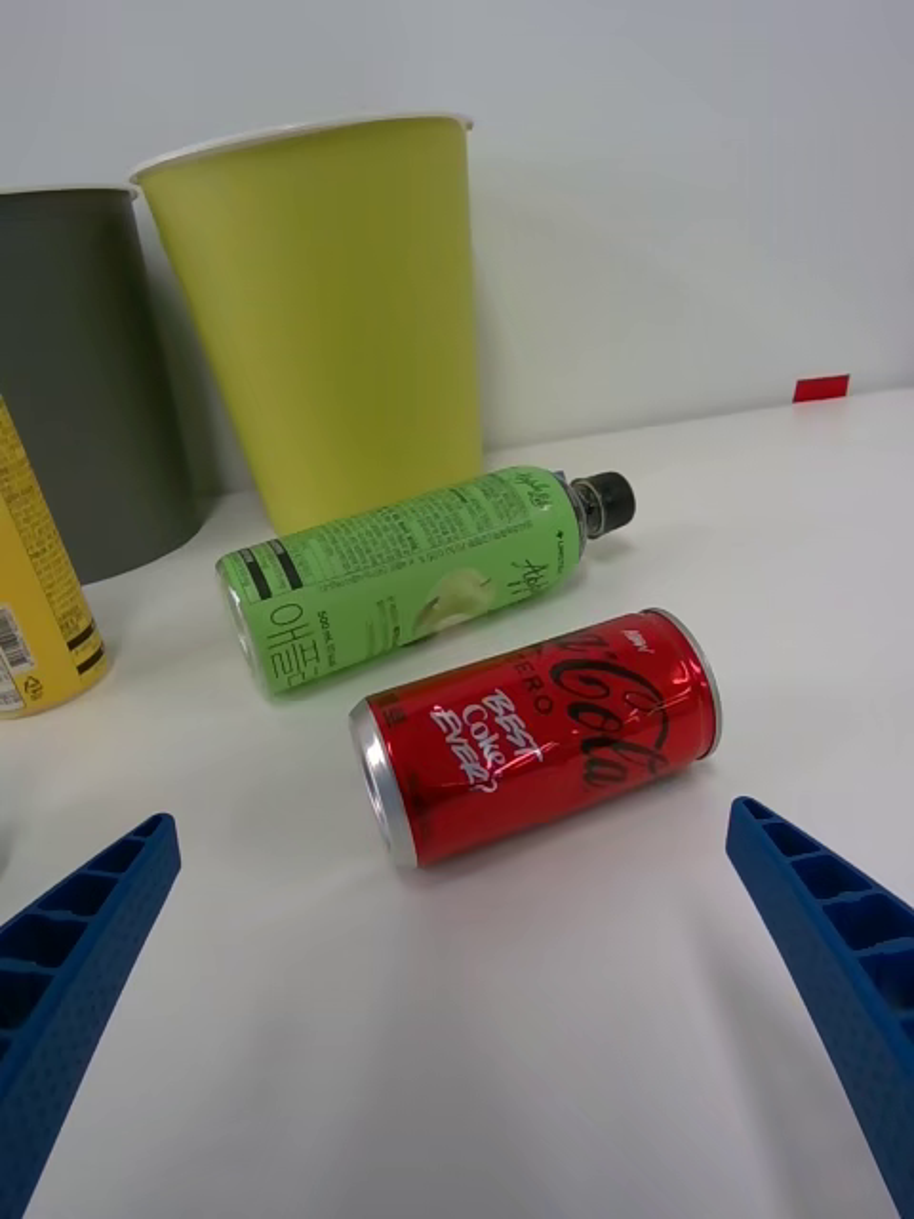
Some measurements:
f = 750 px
[request] Panning which way, left or right, would be a mistake if you want the green bottle at pixel (294, 612) centred in the shot?
(A) left
(B) right
[reply] (B) right
[request] If the green bottle at pixel (294, 612) were pushed straight away from the yellow-labelled bottle at pixel (48, 640), which way would it move from the camera's view, left or right?
(A) right
(B) left
[reply] (A) right
[request] Which image half, left or right, should the arm drop a lid in so it is on the other side from the yellow-labelled bottle at pixel (48, 640)?
(A) right
(B) left
[reply] (A) right
